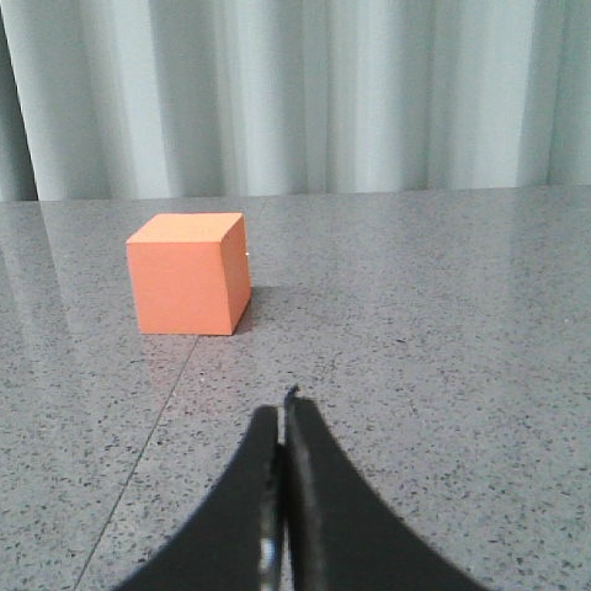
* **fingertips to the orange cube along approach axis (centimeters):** 24.7
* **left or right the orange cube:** left
